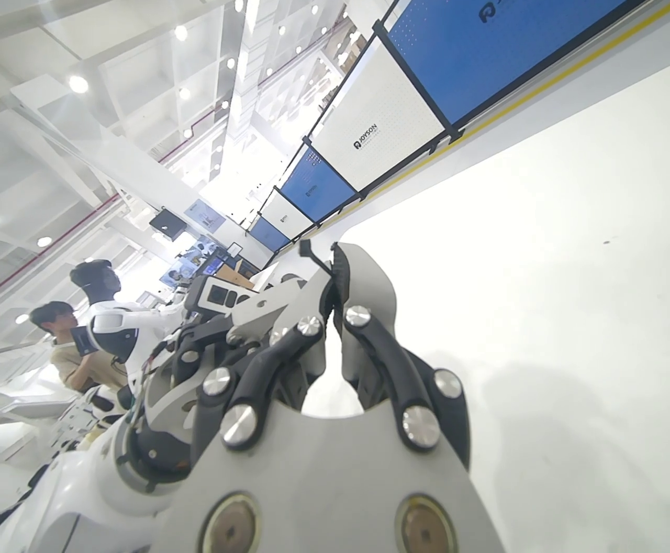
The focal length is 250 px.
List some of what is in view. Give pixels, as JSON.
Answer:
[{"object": "zip tie", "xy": [312, 256]}]

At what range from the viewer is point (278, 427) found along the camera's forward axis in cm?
6.1

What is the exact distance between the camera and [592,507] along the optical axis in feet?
0.364

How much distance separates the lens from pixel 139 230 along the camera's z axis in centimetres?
515.1

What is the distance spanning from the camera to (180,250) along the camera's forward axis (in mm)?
4283

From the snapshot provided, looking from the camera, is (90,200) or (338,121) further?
(90,200)

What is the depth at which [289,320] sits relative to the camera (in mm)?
92

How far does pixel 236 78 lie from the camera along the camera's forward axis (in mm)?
5299

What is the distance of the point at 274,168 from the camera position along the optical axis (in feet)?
19.617

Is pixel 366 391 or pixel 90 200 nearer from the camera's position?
pixel 366 391

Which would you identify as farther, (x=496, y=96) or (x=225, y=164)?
(x=225, y=164)

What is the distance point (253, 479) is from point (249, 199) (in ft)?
20.787

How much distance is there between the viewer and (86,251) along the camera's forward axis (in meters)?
5.028

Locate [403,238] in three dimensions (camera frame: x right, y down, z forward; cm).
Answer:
(11.5, -4.6, 42.3)

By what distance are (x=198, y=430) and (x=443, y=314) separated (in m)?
0.242

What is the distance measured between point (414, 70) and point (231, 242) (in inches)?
144.50

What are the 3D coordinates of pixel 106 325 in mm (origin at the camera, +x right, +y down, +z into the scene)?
(-1205, 321, 1195)

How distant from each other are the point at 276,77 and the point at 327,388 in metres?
7.313
